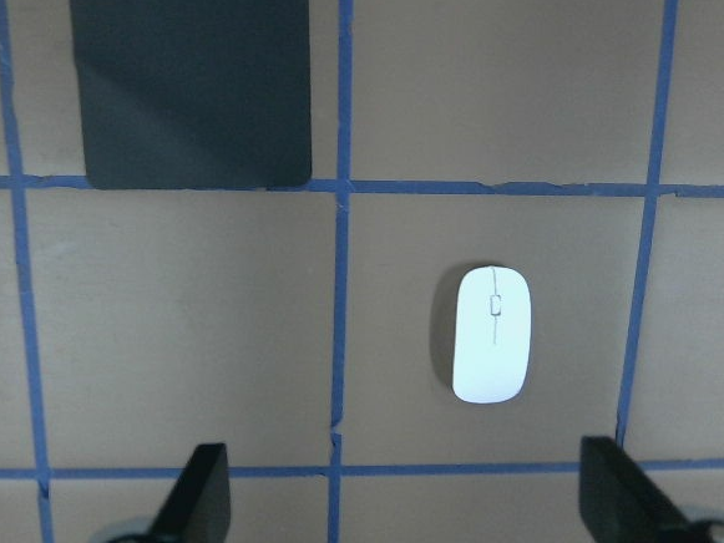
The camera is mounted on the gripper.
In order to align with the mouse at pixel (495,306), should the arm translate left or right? right
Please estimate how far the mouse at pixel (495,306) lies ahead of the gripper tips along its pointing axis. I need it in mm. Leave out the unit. 278
